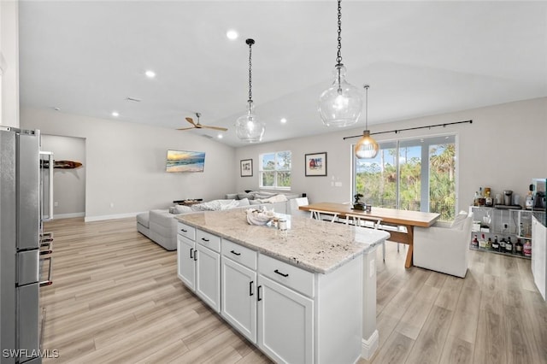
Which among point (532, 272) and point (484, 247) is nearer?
point (532, 272)

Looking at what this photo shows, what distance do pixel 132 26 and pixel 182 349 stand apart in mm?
3357

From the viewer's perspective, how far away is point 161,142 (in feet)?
25.1

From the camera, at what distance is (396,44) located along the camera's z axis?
2705 millimetres

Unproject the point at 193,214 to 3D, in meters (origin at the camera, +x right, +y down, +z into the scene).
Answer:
(-1.04, 0.43, 2.93)

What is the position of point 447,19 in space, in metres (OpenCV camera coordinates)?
(1.72, -1.61, 2.22)

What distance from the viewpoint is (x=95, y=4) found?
2.31 m

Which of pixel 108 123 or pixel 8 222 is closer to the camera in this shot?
pixel 8 222

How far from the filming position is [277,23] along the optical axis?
244 centimetres

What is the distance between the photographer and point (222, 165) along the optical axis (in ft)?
30.8

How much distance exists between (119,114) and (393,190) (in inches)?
292

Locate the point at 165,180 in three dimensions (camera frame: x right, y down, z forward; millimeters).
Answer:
(-3751, -44, 7805)

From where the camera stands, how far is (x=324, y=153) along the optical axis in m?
6.66

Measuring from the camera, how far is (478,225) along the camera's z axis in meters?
3.97

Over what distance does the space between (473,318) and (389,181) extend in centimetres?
370

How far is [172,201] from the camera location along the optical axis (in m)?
7.96

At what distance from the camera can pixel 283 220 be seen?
2.05 meters

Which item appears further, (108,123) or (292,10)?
(108,123)

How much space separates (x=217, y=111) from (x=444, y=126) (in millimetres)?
5061

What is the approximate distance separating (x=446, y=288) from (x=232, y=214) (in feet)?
8.98

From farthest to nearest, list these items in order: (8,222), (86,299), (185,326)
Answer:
(86,299) > (185,326) > (8,222)

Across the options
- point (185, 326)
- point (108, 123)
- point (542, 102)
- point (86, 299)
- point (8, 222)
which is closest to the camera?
point (8, 222)

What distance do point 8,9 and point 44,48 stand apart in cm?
127
